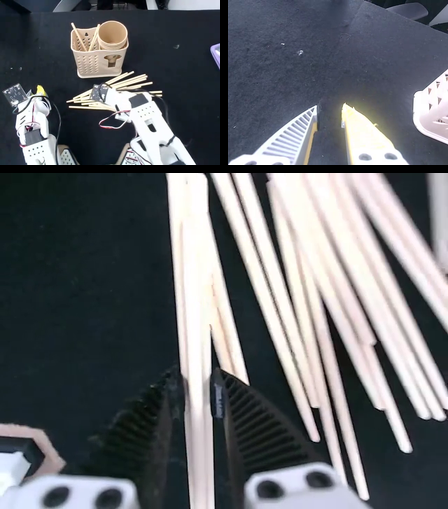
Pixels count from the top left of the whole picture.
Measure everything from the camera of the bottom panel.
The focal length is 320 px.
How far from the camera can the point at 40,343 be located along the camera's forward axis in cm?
14.3

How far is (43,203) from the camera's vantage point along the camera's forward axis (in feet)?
0.410

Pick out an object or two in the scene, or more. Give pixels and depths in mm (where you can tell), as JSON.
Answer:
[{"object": "loose chopsticks", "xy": [315, 312], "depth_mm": 154}, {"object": "pale wooden chopstick", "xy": [196, 299]}]

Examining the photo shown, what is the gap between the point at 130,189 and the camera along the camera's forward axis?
0.417 ft

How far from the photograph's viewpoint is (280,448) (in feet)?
0.295

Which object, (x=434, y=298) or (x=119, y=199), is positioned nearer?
(x=119, y=199)

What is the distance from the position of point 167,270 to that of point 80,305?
0.041 meters

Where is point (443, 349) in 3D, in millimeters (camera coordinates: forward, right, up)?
(173, 121, -7)

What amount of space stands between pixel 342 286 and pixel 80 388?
133 millimetres

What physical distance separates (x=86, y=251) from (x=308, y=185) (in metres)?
0.096

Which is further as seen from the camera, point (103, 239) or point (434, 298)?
point (434, 298)

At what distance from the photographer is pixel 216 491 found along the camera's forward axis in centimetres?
18.4

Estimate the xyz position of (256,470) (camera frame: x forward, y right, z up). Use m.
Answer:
(0.083, 0.009, -0.035)

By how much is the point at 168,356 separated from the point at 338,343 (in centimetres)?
8.7

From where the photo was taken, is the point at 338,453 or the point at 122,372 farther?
the point at 338,453

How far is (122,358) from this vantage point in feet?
0.491

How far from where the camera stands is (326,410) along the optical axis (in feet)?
0.573

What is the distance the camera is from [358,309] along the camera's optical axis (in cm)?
15.6
